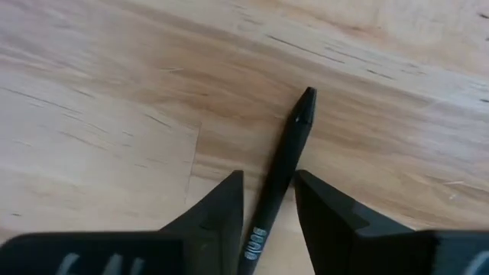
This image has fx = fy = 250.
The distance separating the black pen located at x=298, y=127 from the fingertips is 3 centimeters.
